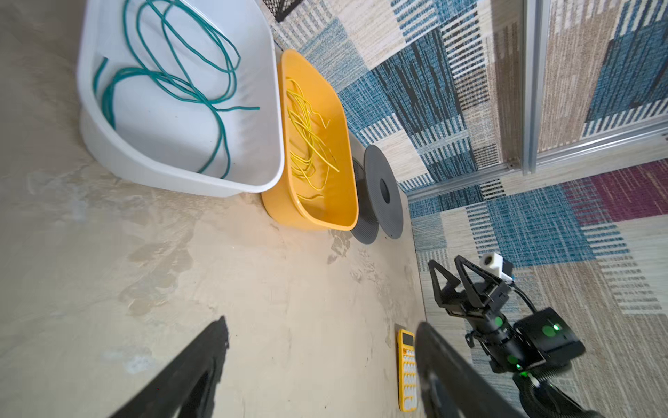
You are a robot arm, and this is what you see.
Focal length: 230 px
**Question:** Identify the one closer to the camera: pixel (545, 141) or pixel (398, 63). Tell me briefly.
**Answer:** Closer: pixel (398, 63)

**Question:** Is pixel (274, 29) nearer the camera than pixel (396, 200) is? (Y/N)
**Answer:** Y

**Question:** For my depth test, please say which of pixel (344, 33) and pixel (451, 194) is the farther object. Tell me briefly.
**Answer:** That's pixel (451, 194).

**Question:** Find the distance between pixel (532, 147) and the camera. (Unit: centimetres) No need to be exact. Tell me briefly.
**Answer:** That's 63 cm.

